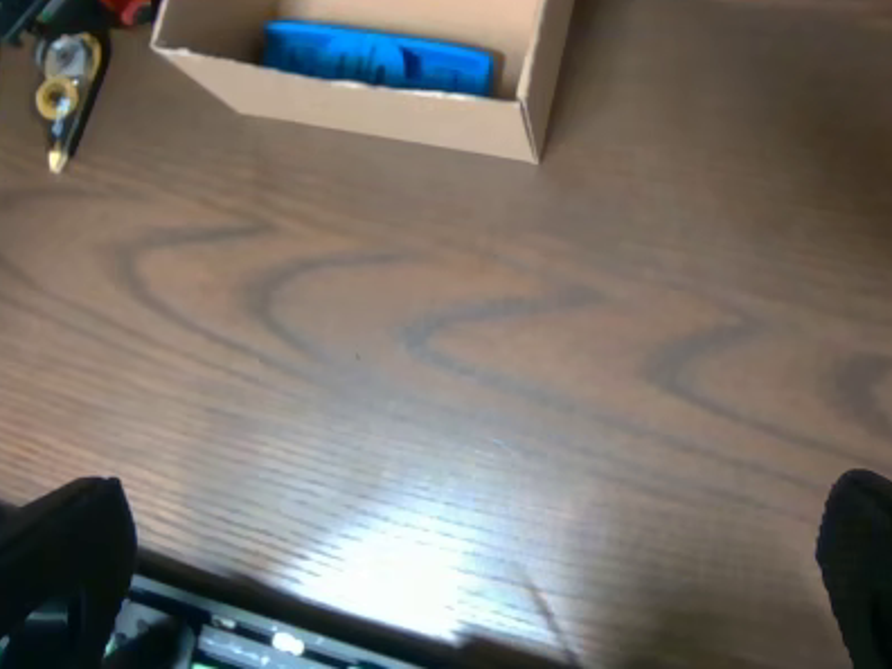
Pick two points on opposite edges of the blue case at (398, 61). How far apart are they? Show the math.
True span: about 14.0 cm
Edge pixels: (266, 43), (494, 74)
Span in the image = sqrt((494 - 266)^2 + (74 - 43)^2) = 230 px
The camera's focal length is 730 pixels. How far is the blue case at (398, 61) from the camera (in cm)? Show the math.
Distance = focal length * true span / span in the image = 730 * 14.0 / 230 = 44.4 cm
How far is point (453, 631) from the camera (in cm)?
38.8
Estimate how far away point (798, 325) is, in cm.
38.4
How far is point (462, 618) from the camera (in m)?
0.388
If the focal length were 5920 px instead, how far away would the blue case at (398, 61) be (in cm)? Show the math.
Distance = focal length * true span / span in the image = 5920 * 14.0 / 230 = 360.3 cm
